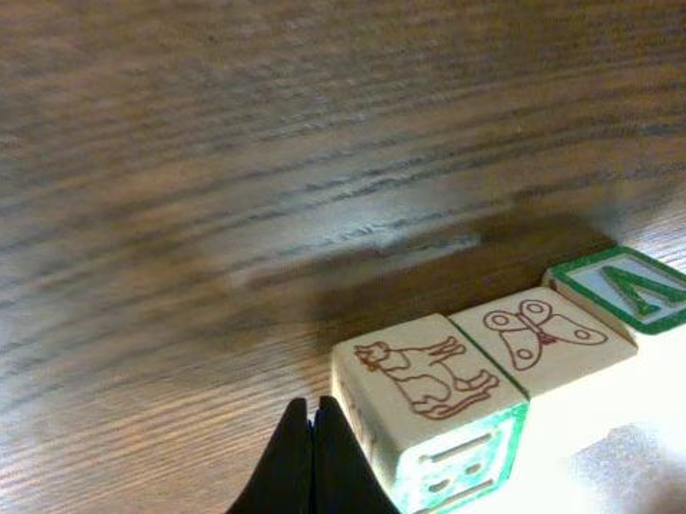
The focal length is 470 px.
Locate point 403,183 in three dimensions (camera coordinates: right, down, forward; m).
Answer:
(0.012, -0.015, 0.094)

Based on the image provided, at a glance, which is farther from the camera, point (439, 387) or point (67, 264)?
point (439, 387)

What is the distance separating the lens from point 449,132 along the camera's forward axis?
9.3cm

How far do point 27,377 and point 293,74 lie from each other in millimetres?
71

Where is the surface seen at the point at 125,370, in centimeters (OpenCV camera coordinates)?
(-4.2, 2.2, 8.7)

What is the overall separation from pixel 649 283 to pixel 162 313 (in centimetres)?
11.5

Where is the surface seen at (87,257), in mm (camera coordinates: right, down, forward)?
(-42, 0, 74)

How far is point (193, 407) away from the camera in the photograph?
0.325ft

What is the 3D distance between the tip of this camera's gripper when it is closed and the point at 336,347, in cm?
1.7

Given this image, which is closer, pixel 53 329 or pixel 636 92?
pixel 53 329

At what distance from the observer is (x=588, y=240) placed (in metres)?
0.129

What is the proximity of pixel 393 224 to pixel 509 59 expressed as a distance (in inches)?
1.52

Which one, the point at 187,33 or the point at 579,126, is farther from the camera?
the point at 579,126

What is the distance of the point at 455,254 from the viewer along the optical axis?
0.361ft

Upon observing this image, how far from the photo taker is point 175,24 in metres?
0.064

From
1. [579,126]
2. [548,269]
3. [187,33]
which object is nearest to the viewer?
[187,33]

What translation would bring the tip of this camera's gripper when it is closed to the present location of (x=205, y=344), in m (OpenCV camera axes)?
(-0.022, -0.016, -0.002)

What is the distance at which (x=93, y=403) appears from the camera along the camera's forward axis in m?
0.088

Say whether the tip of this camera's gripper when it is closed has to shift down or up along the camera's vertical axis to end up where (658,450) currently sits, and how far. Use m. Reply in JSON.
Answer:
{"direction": "down", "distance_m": 0.063}

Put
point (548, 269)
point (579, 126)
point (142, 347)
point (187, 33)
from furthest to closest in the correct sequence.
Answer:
point (548, 269) > point (579, 126) > point (142, 347) > point (187, 33)

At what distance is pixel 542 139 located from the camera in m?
0.104

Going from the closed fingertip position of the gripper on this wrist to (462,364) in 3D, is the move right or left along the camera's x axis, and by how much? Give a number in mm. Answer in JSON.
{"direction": "right", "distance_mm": 31}

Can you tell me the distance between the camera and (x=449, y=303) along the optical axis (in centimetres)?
11.8

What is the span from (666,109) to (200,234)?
11.5cm

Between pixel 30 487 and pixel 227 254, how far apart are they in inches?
2.55

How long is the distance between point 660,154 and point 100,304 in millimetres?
138

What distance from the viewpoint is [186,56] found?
6.7 centimetres
